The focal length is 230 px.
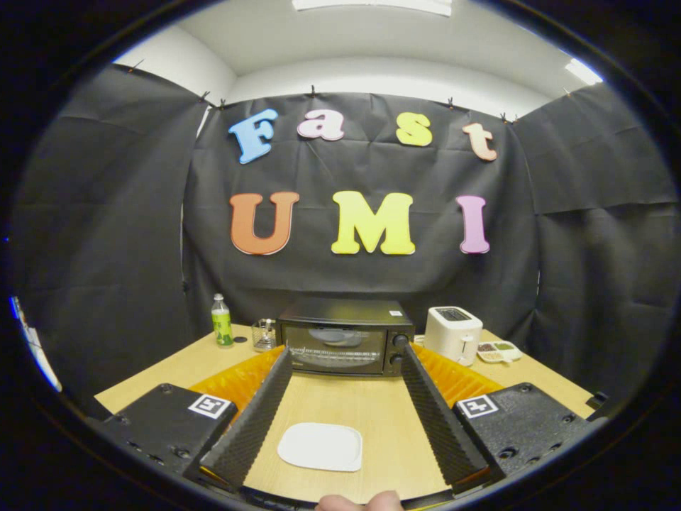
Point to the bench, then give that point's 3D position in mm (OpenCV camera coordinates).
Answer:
[350, 404], at (18, 380, 415)

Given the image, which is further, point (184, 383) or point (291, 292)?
point (291, 292)

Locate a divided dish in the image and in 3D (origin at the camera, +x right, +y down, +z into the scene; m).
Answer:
[499, 350], at (0.514, 0.351, 0.563)

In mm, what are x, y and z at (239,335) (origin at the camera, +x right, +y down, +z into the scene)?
(-394, 348, 788)

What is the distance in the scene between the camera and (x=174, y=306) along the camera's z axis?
33.36 inches

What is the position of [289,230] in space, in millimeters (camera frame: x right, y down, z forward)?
(-220, -124, 972)

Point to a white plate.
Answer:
(320, 446)

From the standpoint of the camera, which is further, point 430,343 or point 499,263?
point 499,263

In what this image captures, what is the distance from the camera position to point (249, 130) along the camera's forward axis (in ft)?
3.34

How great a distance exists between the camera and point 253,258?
946 millimetres

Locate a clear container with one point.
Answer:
[264, 335]

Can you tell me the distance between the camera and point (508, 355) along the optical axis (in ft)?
1.72

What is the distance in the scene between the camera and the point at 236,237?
3.129 ft

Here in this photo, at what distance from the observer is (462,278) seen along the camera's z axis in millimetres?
936

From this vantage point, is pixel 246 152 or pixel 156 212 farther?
pixel 246 152

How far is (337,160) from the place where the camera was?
1.03 metres

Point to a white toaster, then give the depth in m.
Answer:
(452,334), 0.531 m

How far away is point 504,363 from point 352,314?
1.695ft

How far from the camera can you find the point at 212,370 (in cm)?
51.3

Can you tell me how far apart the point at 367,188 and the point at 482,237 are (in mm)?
594

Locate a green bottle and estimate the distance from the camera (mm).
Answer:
(221,321), 646 mm

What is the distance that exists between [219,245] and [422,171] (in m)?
1.03

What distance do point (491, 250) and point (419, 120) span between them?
895 mm
